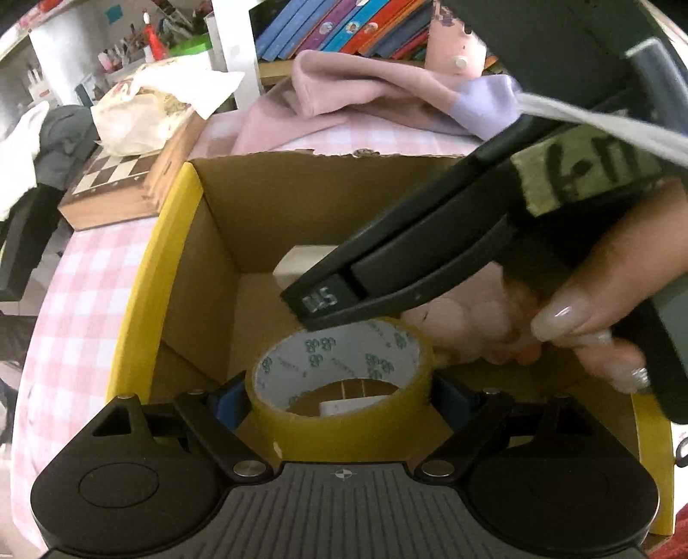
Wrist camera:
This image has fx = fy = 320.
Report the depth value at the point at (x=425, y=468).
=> 0.059 metres
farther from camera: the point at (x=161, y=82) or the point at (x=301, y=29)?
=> the point at (x=301, y=29)
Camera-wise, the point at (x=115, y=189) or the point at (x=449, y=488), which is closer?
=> the point at (x=449, y=488)
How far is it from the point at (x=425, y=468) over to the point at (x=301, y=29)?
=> 0.525 metres
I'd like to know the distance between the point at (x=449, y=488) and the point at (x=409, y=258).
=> 0.055 metres
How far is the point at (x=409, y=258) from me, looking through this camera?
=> 0.081 metres
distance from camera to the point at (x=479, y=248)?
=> 0.073 metres
